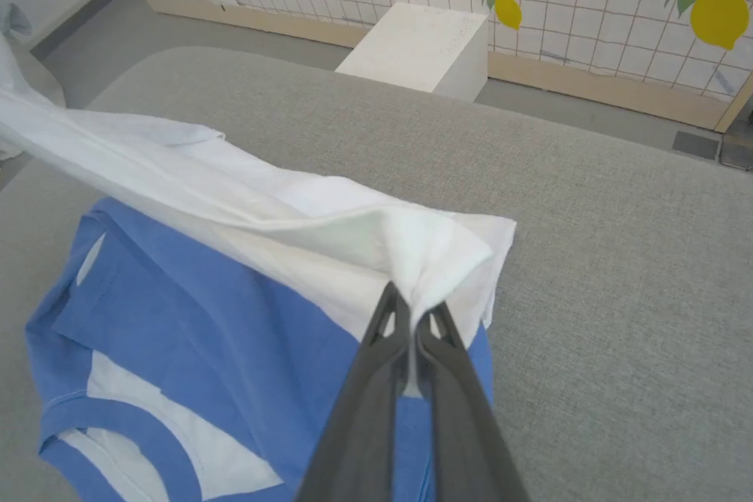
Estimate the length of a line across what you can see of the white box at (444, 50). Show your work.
True span ≈ 26.3 cm
Opposite edges: (366, 34), (487, 60)
Span in the image = √((487 − 366)² + (60 − 34)²) = 124 px
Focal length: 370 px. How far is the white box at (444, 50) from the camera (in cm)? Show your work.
Depth = focal length × true span ÷ span in the image = 370 × 26.3 ÷ 124 = 78.5 cm
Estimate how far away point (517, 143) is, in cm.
29.0
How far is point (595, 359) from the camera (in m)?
0.196
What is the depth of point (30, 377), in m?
0.267
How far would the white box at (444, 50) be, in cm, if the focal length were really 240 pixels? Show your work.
Depth = focal length × true span ÷ span in the image = 240 × 26.3 ÷ 124 = 50.9 cm
